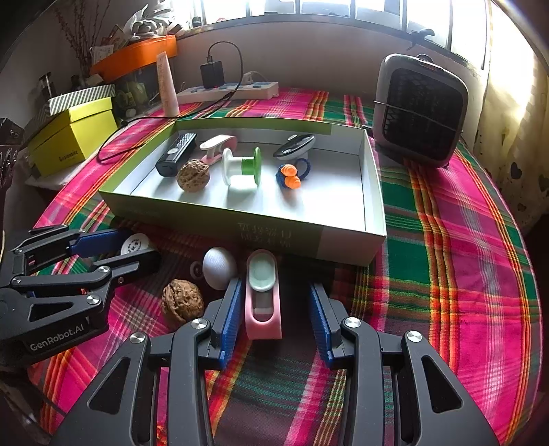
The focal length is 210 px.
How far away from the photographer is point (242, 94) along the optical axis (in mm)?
372

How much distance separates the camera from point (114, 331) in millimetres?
105

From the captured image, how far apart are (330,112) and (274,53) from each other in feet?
0.966

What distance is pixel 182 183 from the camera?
0.172 m

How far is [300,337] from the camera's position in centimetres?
10.8

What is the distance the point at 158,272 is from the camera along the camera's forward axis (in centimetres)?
13.7

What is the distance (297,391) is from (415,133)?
0.271 meters

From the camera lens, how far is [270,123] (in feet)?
0.702

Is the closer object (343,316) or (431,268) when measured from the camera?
(343,316)

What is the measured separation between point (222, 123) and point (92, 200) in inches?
7.91

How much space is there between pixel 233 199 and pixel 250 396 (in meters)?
0.149

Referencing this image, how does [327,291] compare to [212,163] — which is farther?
[212,163]

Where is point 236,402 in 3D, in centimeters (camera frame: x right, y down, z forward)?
(-2.0, 9.3, 8.4)

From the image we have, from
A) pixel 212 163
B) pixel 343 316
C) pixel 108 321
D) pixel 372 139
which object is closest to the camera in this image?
pixel 343 316

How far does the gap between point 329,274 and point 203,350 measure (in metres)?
0.091

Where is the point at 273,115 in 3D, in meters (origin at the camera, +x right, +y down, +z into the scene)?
(0.001, -0.182, 0.301)

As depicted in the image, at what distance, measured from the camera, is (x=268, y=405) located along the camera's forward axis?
0.273 ft

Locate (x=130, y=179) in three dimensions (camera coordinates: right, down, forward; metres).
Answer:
(-0.155, -0.055, 0.188)

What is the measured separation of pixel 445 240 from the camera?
5.55 inches

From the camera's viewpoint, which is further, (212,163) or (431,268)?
(212,163)

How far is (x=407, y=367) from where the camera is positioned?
52 mm

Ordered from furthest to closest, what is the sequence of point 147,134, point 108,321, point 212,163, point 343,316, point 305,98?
point 305,98, point 147,134, point 212,163, point 108,321, point 343,316

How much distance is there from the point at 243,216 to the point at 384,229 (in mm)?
82
